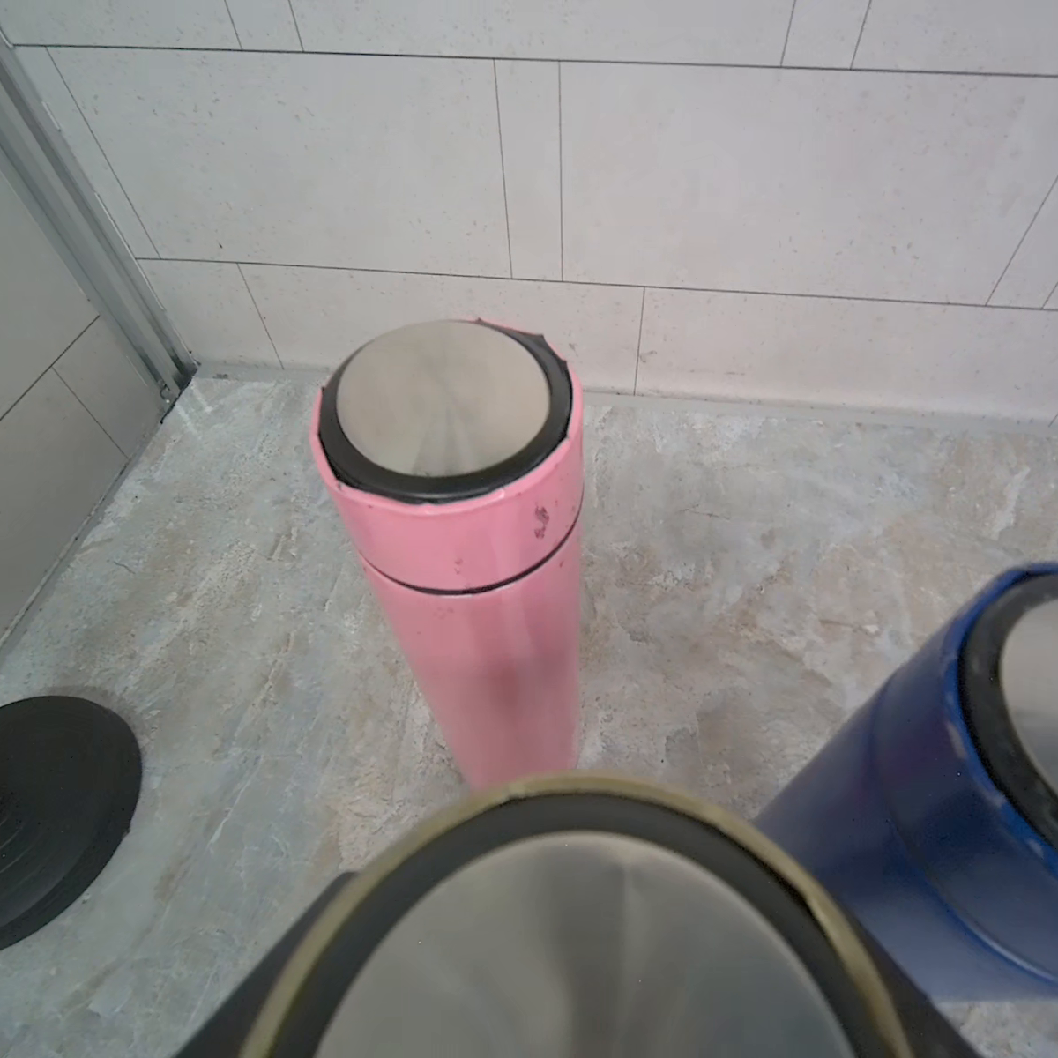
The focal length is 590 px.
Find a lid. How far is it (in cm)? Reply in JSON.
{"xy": [444, 413], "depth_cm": 13.1}
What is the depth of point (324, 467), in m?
0.127
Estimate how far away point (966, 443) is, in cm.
43.1
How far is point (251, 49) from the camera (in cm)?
34.7
